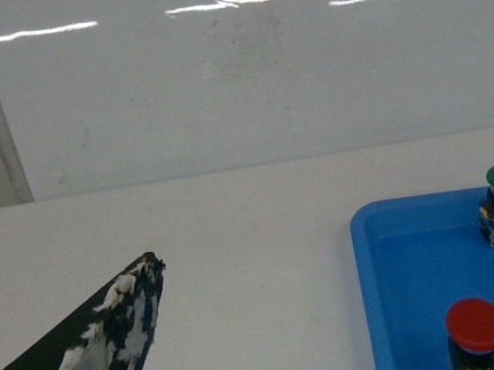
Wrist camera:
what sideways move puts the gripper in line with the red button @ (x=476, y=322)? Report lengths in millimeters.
92 right
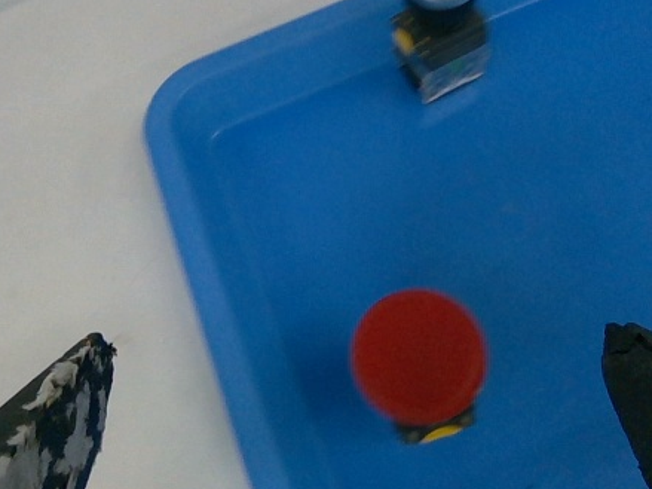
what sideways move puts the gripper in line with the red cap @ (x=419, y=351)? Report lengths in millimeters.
21 right
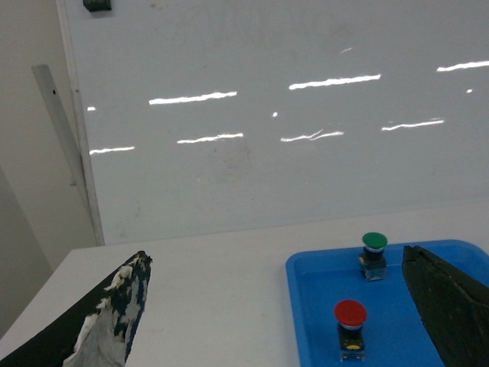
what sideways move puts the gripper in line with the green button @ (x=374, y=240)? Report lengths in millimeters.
181 right
